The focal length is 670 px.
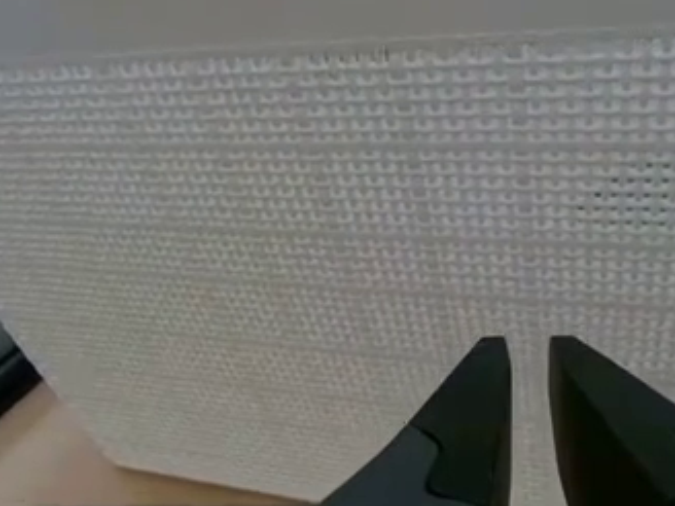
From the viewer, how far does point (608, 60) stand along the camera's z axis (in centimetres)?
13.0

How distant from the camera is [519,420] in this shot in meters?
0.203

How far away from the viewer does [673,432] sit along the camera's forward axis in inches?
2.60

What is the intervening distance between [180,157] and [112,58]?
0.030 metres

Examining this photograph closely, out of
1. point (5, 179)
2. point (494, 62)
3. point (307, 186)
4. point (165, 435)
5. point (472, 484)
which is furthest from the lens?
point (165, 435)

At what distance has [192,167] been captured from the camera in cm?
19.5

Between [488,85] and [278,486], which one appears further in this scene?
[278,486]

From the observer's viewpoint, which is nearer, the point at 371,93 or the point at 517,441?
the point at 371,93

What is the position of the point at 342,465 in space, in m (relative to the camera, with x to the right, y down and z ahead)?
(0.003, 0.081, 0.258)

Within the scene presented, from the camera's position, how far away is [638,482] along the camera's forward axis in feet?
0.202

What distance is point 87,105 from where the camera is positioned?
197 millimetres

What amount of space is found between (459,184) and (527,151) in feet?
0.065

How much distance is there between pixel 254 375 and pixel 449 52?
14.3cm

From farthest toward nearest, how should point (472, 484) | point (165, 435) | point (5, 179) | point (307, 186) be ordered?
point (165, 435) > point (5, 179) > point (307, 186) > point (472, 484)

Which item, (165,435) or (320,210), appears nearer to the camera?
(320,210)

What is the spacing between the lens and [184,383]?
0.264m

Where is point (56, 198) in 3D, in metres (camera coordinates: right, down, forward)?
(-0.086, -0.017, 0.227)

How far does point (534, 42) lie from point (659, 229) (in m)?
0.053

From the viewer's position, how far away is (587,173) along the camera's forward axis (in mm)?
146

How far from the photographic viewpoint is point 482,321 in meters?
0.185

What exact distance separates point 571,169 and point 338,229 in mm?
67

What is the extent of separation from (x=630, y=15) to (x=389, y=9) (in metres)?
0.051

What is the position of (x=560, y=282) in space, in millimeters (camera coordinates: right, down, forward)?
(58, 8, 167)
